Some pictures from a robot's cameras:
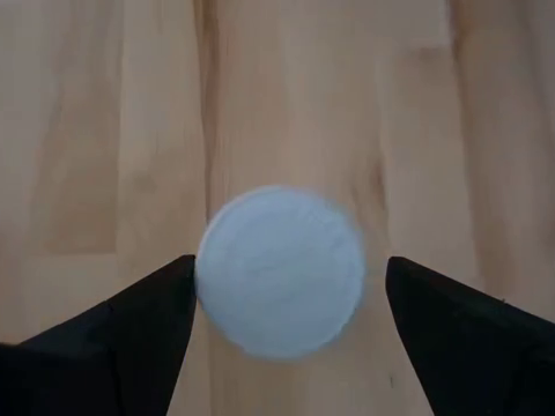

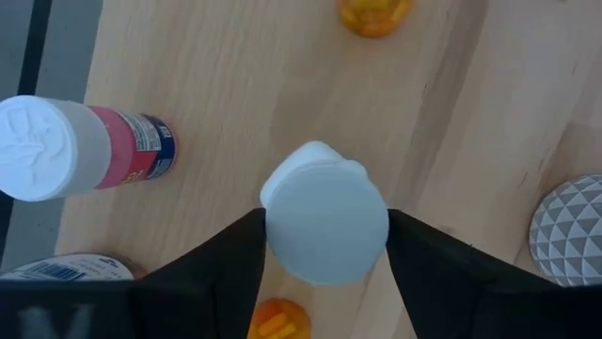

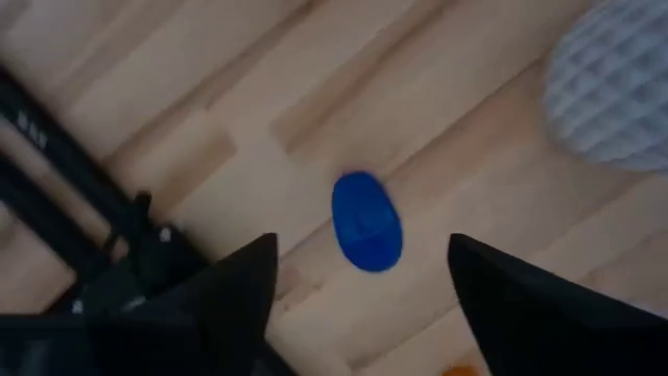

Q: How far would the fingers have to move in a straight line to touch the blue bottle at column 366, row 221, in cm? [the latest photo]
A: 9.6 centimeters
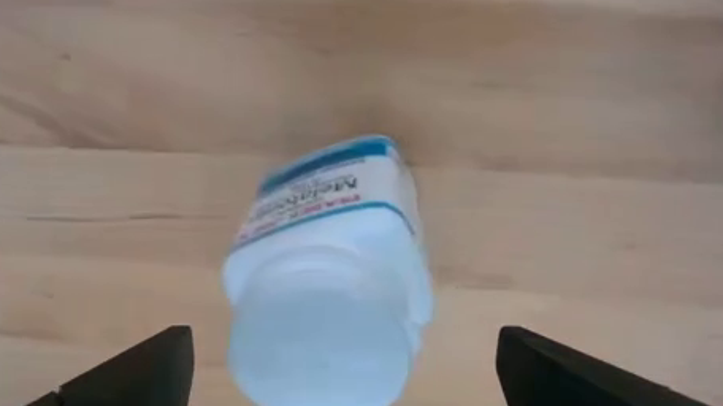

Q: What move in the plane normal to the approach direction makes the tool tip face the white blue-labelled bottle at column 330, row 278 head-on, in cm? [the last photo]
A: 0.5 centimeters left, 1.7 centimeters up
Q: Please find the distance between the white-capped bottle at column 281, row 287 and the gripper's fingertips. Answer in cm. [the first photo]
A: 1.2 centimeters
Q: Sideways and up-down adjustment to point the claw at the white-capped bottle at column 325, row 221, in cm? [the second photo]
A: 0.3 centimeters left, 0.9 centimeters up
